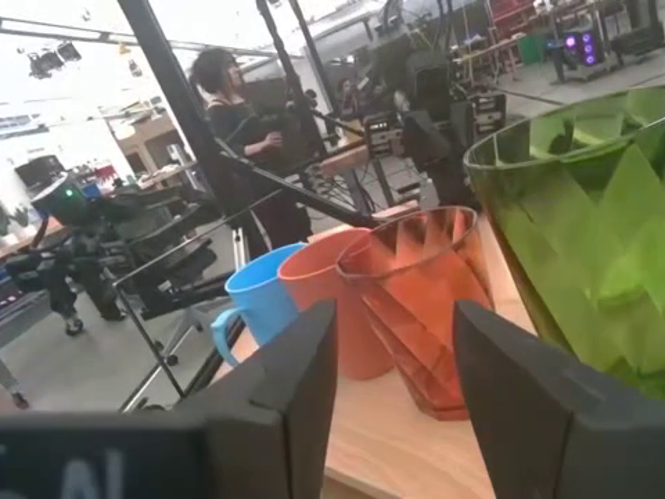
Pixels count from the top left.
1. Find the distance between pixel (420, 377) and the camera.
28.4 cm
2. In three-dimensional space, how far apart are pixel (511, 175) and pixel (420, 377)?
16.6 cm
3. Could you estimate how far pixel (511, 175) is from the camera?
15.8 cm
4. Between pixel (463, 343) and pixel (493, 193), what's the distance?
9.0 cm
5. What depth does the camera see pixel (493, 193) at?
16.9 cm
